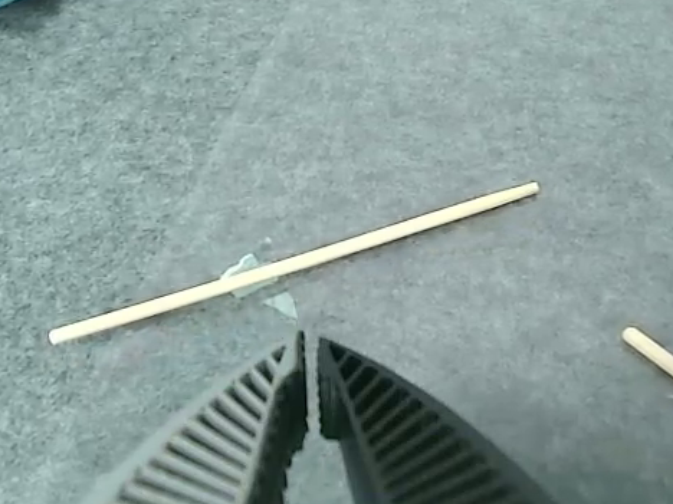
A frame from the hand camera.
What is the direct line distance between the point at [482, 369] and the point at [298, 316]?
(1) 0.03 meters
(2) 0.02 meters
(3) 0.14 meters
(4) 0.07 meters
(4) 0.07 meters
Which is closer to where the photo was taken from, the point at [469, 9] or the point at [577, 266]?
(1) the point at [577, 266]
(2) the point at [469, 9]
(1) the point at [577, 266]
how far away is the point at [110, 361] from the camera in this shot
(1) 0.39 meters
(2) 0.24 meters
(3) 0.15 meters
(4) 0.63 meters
(2) 0.24 meters
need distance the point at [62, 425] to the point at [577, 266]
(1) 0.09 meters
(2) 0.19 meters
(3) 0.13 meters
(2) 0.19 meters
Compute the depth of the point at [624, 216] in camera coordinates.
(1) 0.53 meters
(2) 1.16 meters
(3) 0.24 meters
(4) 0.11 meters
(3) 0.24 meters
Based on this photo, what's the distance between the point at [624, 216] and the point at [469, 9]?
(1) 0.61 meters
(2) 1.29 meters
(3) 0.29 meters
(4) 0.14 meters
(4) 0.14 meters
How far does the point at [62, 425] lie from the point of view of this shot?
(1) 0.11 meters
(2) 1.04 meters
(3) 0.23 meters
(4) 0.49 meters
(3) 0.23 meters
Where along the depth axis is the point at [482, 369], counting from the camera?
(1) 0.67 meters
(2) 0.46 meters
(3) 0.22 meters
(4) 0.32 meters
(3) 0.22 meters
